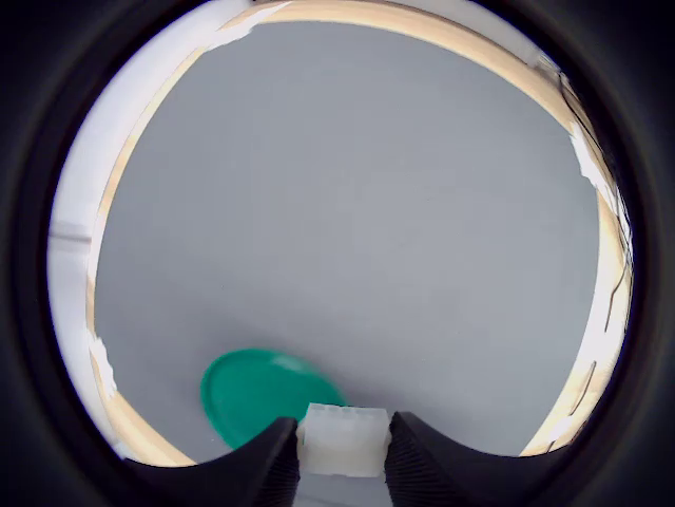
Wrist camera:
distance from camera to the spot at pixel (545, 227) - 13.3 centimeters.
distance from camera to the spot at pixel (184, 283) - 14.6 centimeters.
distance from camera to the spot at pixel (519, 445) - 12.2 centimeters.
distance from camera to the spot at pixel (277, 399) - 13.5 centimeters.
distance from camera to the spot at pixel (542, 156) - 13.6 centimeters.
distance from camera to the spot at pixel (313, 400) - 13.3 centimeters.
